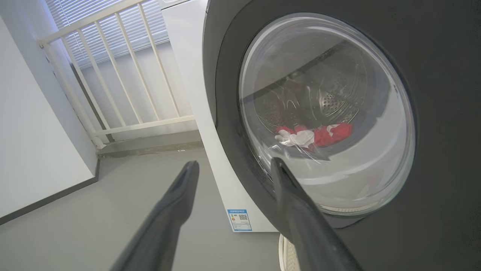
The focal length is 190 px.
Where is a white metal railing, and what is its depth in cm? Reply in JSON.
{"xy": [112, 10], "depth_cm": 87.7}
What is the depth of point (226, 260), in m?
0.547
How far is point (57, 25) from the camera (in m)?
0.963
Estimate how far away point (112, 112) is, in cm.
126.1
